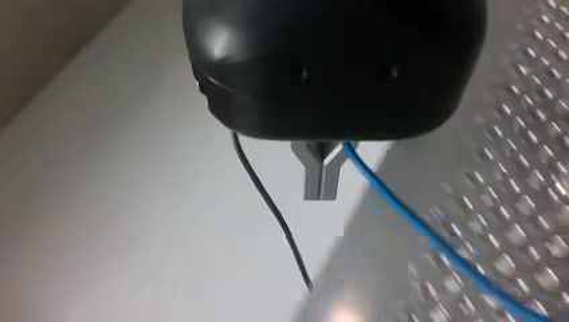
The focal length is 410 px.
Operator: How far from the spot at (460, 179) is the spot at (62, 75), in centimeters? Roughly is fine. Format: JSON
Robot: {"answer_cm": 50}
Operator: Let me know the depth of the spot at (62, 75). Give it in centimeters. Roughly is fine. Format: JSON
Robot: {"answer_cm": 53}
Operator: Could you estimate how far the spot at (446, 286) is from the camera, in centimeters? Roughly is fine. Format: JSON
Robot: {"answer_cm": 22}
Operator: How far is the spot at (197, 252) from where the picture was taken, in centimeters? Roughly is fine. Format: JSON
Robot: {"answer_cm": 29}
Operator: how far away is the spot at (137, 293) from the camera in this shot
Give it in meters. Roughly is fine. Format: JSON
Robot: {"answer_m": 0.29}
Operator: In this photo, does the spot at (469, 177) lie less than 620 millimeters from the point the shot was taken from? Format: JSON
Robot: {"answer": true}
